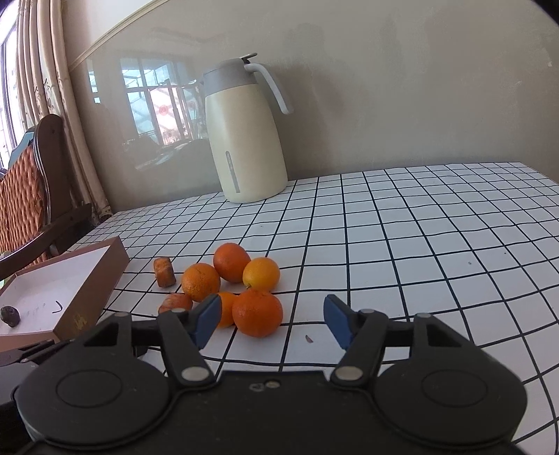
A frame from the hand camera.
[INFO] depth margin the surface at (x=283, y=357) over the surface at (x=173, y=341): 106 millimeters.
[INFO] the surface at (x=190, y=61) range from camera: 491 millimeters.
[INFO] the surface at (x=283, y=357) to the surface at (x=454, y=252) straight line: 200 millimeters.
